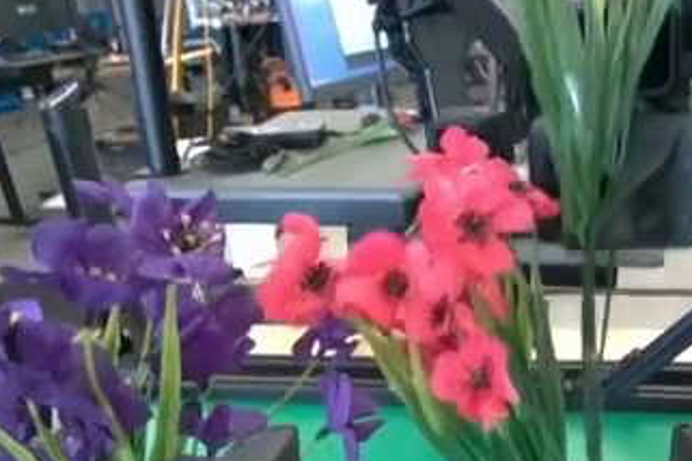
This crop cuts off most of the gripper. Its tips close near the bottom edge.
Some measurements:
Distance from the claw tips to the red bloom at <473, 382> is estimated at 12.3 cm.
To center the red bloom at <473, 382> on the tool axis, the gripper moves 0.4 cm to the right and 3.9 cm down.
